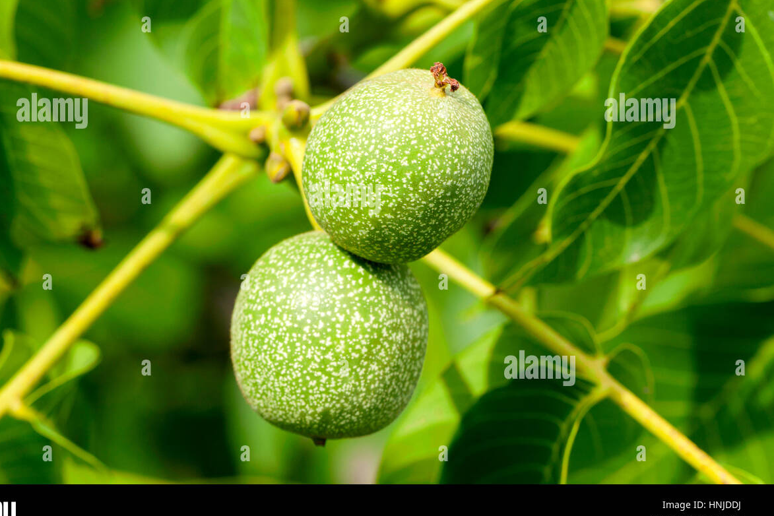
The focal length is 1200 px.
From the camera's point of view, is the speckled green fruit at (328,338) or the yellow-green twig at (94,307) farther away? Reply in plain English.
It would be the yellow-green twig.
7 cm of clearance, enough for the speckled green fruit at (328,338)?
Yes.
